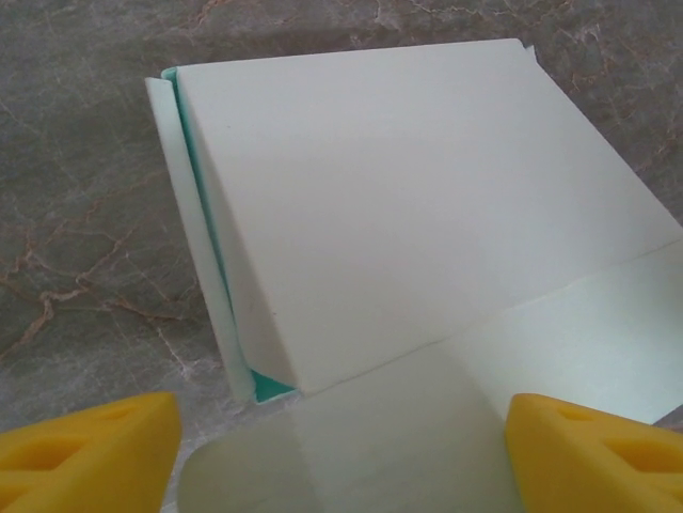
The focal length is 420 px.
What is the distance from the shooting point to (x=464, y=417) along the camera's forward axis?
0.314 ft

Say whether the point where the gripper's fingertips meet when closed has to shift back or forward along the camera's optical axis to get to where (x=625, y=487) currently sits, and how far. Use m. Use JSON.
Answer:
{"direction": "back", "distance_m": 0.036}

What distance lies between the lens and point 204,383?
6.39 inches

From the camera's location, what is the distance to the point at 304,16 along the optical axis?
0.19m

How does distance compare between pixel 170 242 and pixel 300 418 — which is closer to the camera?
pixel 300 418

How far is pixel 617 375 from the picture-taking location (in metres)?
0.11

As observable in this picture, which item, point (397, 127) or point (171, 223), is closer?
point (397, 127)

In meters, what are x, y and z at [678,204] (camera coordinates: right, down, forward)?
(0.228, -0.035, 0.277)

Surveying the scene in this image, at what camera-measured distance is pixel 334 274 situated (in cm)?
10.8

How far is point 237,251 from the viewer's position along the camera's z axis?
11.1 cm

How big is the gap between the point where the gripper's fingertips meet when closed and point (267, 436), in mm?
17

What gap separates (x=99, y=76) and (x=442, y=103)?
127 mm

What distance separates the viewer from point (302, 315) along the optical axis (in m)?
0.10

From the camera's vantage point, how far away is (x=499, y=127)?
149 millimetres

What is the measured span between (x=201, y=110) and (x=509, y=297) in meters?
0.10

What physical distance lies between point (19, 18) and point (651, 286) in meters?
0.23

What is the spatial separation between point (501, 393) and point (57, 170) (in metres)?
0.16

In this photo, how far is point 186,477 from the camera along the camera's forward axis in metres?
0.08

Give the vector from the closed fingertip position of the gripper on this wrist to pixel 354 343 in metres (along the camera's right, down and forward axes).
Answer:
(0.003, -0.014, 0.006)

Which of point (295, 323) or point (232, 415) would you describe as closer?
point (295, 323)

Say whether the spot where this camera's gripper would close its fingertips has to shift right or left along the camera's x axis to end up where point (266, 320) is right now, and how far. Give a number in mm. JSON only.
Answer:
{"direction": "left", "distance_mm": 18}

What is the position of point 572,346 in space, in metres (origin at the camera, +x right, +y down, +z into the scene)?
(0.063, 0.024, 0.112)

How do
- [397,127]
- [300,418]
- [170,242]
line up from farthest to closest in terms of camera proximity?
[170,242] → [397,127] → [300,418]

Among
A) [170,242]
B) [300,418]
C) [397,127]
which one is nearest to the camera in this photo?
[300,418]

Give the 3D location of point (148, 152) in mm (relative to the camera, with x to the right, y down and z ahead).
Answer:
(-72, -40, 160)

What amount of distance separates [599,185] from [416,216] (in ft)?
0.24

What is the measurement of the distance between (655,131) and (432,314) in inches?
10.53
